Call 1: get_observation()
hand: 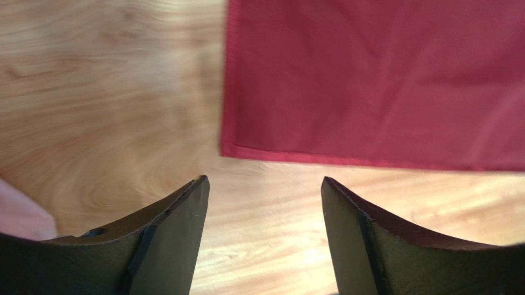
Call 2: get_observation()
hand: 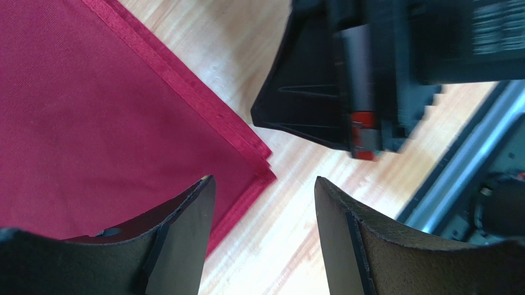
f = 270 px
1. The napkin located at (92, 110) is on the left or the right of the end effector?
left
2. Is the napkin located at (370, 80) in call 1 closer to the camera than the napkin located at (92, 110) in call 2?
no
